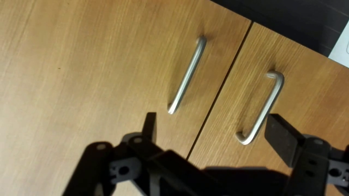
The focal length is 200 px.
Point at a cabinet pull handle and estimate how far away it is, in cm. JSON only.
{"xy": [187, 75], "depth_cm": 23.2}
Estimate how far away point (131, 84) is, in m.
0.26
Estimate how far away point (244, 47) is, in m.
0.26
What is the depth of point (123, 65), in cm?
25.7
